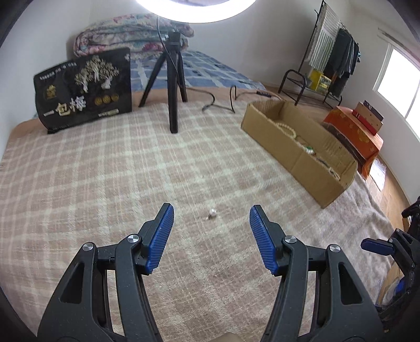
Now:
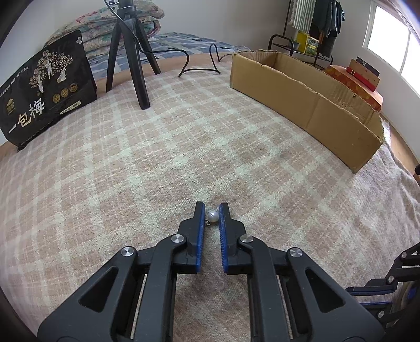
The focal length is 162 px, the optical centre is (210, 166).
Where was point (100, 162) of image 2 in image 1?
[140, 169]
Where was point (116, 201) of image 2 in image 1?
[154, 198]
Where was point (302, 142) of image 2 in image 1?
[284, 180]
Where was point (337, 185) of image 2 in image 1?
[304, 214]
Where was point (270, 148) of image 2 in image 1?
[260, 182]
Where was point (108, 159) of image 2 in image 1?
[147, 168]
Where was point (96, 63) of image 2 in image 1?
hidden
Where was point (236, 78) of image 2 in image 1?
[246, 123]
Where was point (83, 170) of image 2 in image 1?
[126, 171]
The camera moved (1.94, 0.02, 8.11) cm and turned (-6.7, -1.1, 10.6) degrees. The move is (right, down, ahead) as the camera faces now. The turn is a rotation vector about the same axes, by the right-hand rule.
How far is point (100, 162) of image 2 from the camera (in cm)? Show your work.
Same point in image 1: (140, 169)
Lens distortion: too large to triangulate
Depth by eye ≈ 14.2 cm
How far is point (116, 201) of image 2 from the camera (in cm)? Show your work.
Same point in image 1: (154, 198)
Lens distortion: too large to triangulate
Depth by eye ≈ 11.9 cm
